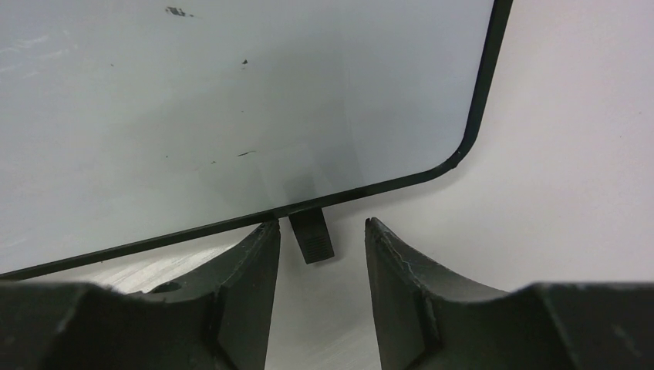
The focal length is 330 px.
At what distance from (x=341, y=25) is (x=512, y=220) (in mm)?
134

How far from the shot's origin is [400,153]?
0.398 feet

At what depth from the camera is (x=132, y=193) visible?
11.3 cm

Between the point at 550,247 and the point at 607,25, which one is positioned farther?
the point at 607,25

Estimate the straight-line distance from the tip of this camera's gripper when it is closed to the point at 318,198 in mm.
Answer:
21

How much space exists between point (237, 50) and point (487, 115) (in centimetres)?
14.3

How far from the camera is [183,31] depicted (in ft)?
0.26

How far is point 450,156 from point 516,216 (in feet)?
0.22

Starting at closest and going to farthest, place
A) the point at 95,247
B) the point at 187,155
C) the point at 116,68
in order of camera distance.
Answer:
1. the point at 116,68
2. the point at 187,155
3. the point at 95,247

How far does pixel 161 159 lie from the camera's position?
0.343ft

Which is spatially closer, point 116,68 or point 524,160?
point 116,68

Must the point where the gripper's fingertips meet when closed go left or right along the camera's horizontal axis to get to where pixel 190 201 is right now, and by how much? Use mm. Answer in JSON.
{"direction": "left", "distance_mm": 47}

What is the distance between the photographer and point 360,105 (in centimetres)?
10.3

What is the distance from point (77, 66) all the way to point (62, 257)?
3.51 inches

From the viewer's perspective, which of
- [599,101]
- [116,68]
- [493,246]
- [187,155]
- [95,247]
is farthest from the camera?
[599,101]

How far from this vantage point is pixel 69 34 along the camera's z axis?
74mm

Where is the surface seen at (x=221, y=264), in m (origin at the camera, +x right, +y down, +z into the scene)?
(-0.028, 0.022, 0.091)

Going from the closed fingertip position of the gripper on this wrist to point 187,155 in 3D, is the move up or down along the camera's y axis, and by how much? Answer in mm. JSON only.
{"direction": "up", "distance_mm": 27}

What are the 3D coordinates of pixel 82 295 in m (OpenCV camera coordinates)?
(-0.025, 0.011, 0.035)

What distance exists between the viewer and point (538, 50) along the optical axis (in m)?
0.19

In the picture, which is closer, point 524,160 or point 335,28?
point 335,28

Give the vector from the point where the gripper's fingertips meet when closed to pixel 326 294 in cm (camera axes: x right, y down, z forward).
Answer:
(0.2, 3.3, 0.4)

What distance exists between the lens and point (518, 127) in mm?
177

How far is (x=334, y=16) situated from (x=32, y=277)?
0.16 meters

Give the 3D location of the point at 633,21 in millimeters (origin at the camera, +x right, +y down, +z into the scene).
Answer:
(181, -96, 195)

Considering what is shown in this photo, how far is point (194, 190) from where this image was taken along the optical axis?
117 mm

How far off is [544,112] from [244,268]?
178mm
